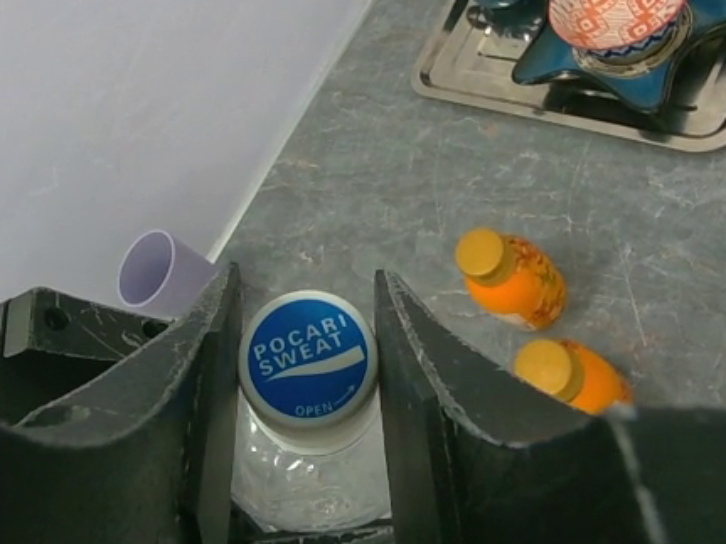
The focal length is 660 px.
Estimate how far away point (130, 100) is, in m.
0.770
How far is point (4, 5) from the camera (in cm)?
65.3
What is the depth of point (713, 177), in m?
0.531
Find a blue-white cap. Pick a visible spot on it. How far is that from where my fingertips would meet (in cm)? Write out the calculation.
Where the fingertips would meet: at (311, 285), depth ≈ 14.9 cm
Blue-white cap: at (307, 364), depth ≈ 13.3 cm
Forward = object depth − fingertip depth = 13.3 − 14.9 = -1.6 cm
Right of the fingertips ≈ -0.1 cm
Down from the fingertips ≈ 1.4 cm
Total distance = √(forward² + right² + down²) = √((-1.6)² + (-0.1)² + 1.4²) = 2.1 cm
